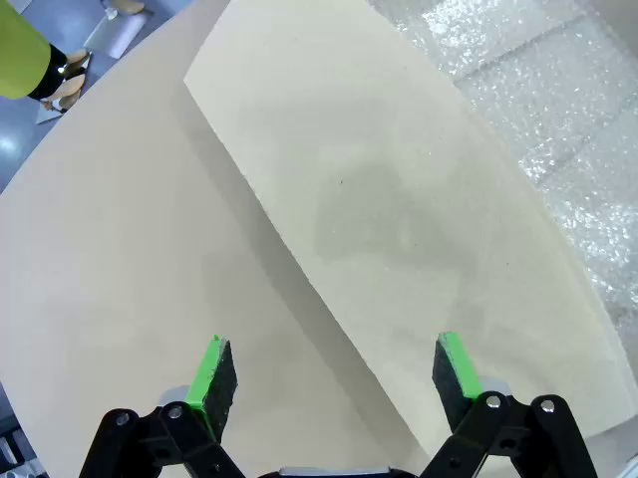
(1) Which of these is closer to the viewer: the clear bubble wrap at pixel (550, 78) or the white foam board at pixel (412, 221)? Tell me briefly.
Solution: Closer: the white foam board
